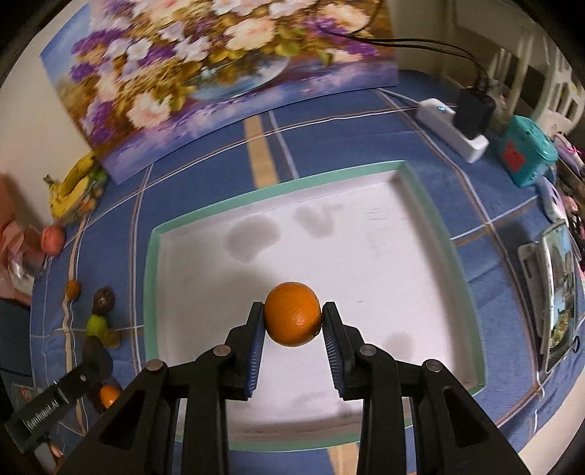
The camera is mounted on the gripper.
Between the claim that the orange @ <291, 307> is further left than the power strip and the claim that the power strip is further left than the orange @ <291, 307>, which is mistaken, the first claim or the second claim?
the second claim
If you stood behind the lens, would the power strip be on your right compared to the orange @ <291, 307>?
yes
A laser rangefinder at the camera fires one pulse that strikes both the orange @ <291, 307> and the power strip. Does the reflection off the orange @ <291, 307> come back earlier?
yes
